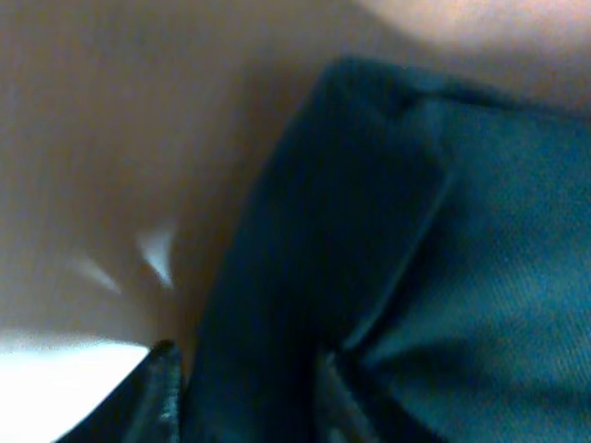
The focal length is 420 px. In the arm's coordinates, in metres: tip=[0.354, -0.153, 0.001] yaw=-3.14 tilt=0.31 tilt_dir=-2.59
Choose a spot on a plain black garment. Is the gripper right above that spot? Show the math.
Plain black garment: pixel (440, 262)
Going straight down, the gripper lands at: (241, 356)
Offset right in the image ~ 0.048 m
Offset up in the image ~ 0.020 m
Image right, in the arm's axes = (cos(yaw), sin(yaw)) = (cos(-3.14), sin(-3.14)) = (-1.000, -0.002)
Image up, in the arm's axes = (-sin(yaw), cos(yaw)) = (0.002, -1.000)
Move = offset right * image right + offset up * image up = 0.048 * (-1.000, -0.002) + 0.020 * (0.002, -1.000) = (-0.048, -0.020) m
Goal = tip + move = (0.354, -0.153) + (-0.048, -0.020) = (0.306, -0.173) m
Length of the move = sqrt((-0.048)**2 + (-0.020)**2) = 0.052 m
Lined up (within 0.02 m)? 0.052 >= 0.02, so no
